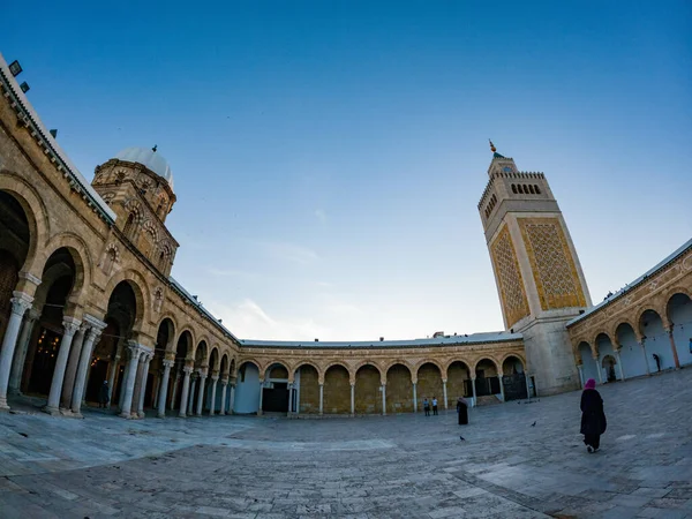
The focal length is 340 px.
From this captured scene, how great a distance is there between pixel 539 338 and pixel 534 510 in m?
26.0

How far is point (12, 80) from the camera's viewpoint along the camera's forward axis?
25.9ft

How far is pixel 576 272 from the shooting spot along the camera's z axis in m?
28.1

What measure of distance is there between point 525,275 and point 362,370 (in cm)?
1571

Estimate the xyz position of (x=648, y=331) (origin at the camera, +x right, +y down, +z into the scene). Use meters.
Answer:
(18.45, 4.39, 20.66)

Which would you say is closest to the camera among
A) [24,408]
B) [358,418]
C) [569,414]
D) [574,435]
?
[574,435]

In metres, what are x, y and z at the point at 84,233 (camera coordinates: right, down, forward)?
(-8.33, -0.83, 10.80)

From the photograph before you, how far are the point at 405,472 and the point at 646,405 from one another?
874 centimetres

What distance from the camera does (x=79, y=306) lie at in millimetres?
10711

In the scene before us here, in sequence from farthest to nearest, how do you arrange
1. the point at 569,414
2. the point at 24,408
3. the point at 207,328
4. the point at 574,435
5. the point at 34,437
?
1. the point at 207,328
2. the point at 569,414
3. the point at 24,408
4. the point at 574,435
5. the point at 34,437

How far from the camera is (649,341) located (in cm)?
2047

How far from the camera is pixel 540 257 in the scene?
28.7 meters

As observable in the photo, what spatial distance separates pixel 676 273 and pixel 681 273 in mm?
343

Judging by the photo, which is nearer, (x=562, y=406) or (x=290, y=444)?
(x=290, y=444)

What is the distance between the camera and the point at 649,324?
20484mm

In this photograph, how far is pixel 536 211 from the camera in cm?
3064

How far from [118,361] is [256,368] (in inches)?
470

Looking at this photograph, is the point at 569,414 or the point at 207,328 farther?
the point at 207,328

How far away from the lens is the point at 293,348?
27.7 metres

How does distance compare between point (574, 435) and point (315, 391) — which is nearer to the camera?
point (574, 435)

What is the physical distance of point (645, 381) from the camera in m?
16.1

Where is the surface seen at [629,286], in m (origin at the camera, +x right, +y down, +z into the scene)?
(16.22, 1.55, 19.42)

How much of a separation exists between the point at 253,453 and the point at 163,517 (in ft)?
17.0
